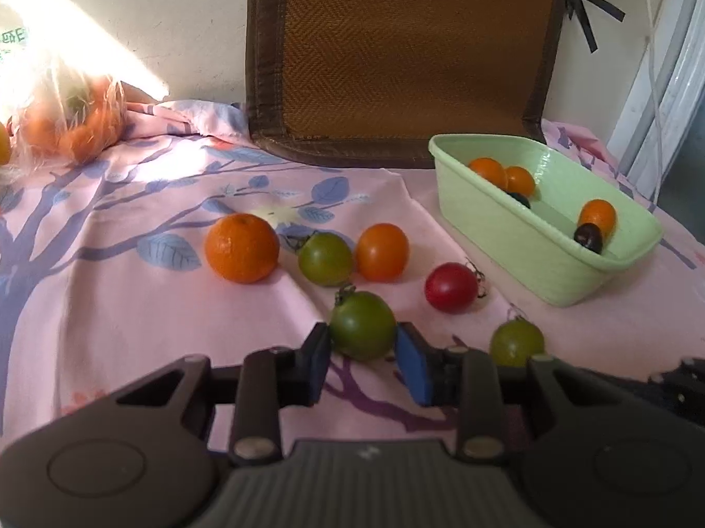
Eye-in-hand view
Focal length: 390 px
What width must the gripper clear to close on the orange-coloured tomato seen at (381, 252)? No need to be exact. Reply in plain English.
Answer: Just about 3 cm.
How far into the scene is the dark green tomato seen at (362, 325), counting from the camera? No need to be exact. Reply in plain English.
Answer: Looks like 14 cm.
